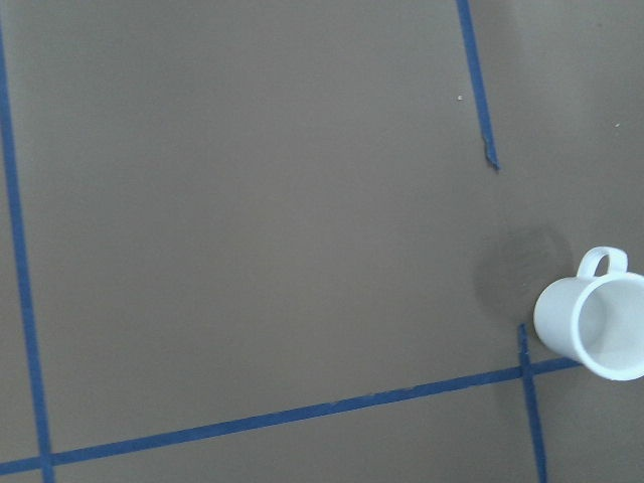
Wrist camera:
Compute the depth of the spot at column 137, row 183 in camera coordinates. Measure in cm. 37.2 cm
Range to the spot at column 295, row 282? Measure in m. 0.376 m
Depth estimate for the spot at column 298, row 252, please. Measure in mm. 377 mm
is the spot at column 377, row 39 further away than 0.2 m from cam yes
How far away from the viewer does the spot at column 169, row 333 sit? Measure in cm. 37.0 cm
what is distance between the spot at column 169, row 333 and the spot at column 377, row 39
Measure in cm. 29.4 cm
